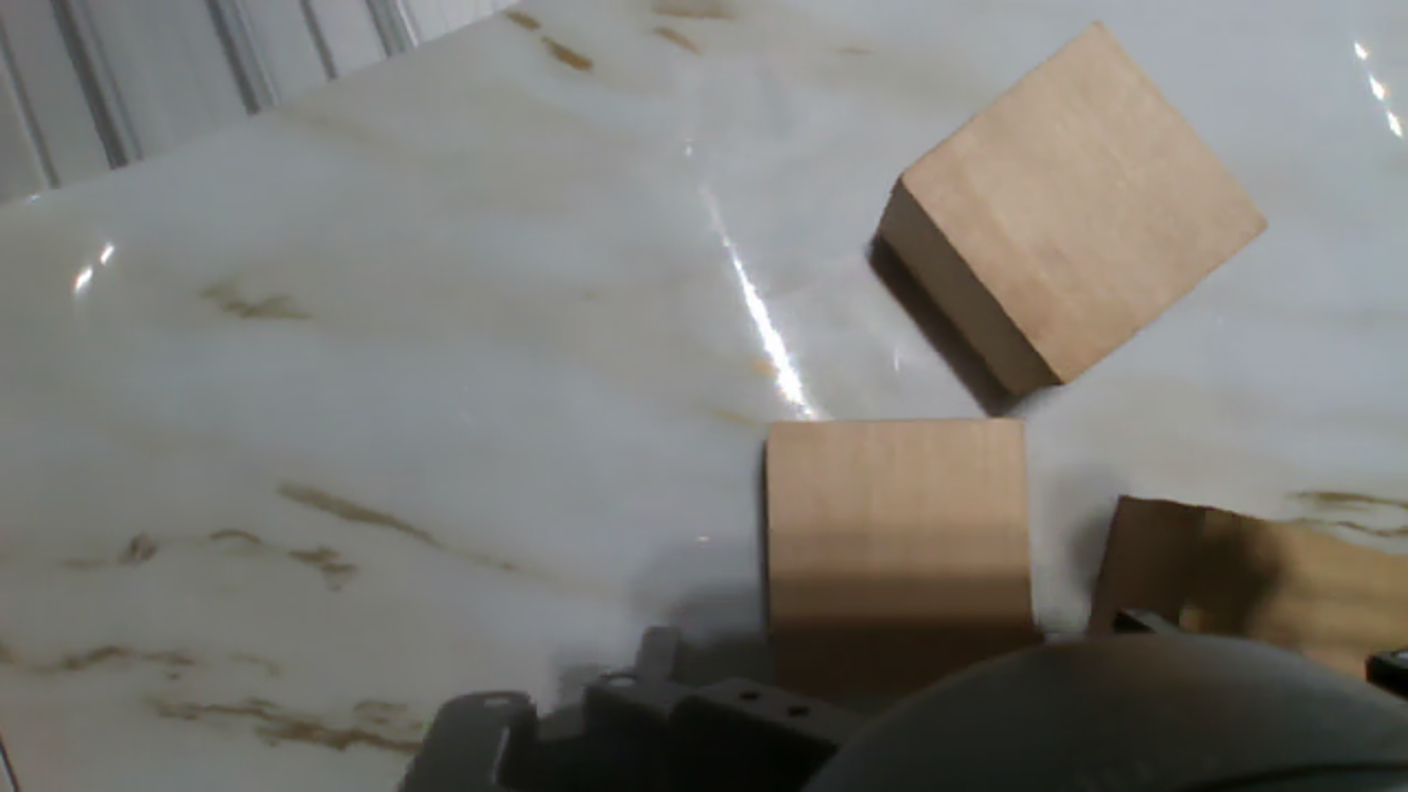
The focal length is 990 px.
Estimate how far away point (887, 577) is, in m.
0.221
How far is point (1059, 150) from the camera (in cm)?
22.6
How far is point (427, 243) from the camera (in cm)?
29.1
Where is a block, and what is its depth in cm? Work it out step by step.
Pixel: (1072, 210)
Edges: (946, 313), (1183, 120)
Size in pixels = sqrt((1183 - 946)^2 + (313 - 120)^2) = 306 px
Real size: about 7.2 cm
Depth = focal length * real size / size in pixels = 990 * 7.2 / 306 = 23.3 cm
